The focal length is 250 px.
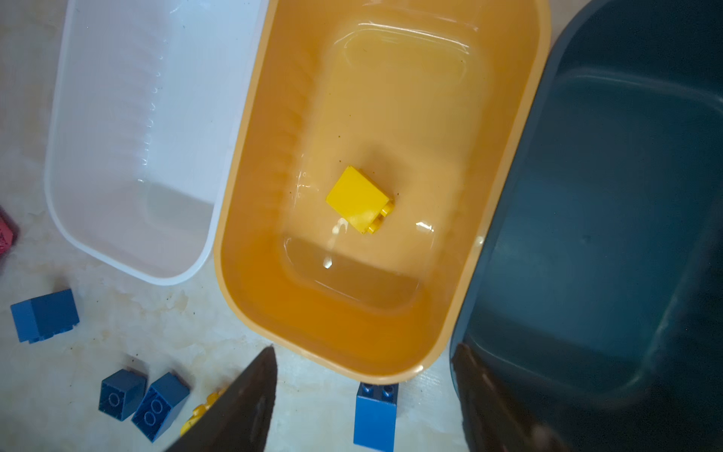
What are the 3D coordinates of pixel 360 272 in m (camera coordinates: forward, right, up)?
(0.220, -0.004, -0.046)

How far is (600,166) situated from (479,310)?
0.131 metres

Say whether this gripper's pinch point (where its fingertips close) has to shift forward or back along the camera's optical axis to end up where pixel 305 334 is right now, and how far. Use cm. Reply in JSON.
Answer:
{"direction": "forward", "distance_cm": 8.4}

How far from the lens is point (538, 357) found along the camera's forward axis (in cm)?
19.4

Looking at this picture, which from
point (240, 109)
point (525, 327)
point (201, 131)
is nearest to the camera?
point (240, 109)

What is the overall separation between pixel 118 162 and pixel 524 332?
385 millimetres

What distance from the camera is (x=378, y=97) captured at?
209 millimetres

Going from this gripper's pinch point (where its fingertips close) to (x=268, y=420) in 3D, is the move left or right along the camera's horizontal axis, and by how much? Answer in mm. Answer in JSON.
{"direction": "left", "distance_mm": 31}

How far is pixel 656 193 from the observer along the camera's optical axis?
6.87 inches

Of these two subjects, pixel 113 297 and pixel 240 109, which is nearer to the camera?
pixel 240 109

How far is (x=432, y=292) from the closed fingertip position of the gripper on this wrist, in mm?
113

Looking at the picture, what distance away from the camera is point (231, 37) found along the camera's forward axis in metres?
0.231

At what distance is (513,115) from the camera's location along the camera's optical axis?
136 mm

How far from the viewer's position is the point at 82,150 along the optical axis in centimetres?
21.5

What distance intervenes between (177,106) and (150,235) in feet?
0.394

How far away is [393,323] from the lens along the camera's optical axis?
20.4cm

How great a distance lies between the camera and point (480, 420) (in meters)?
0.075

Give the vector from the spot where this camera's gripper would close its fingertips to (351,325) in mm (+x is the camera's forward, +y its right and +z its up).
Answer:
(106, -10, -30)

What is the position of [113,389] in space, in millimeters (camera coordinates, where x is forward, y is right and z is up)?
(260, -260, -167)

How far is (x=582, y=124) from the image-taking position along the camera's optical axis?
0.595 feet

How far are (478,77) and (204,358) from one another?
1.156ft

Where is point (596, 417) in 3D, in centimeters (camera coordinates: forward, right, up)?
(17.8, 16.3, -13.3)

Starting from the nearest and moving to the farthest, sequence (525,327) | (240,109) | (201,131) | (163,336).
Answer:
(240,109) → (525,327) → (201,131) → (163,336)

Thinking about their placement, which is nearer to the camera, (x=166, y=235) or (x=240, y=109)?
(x=240, y=109)

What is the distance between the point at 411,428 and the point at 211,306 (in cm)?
21.8

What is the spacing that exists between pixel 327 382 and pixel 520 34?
0.286 meters

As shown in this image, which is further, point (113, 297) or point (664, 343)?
point (113, 297)
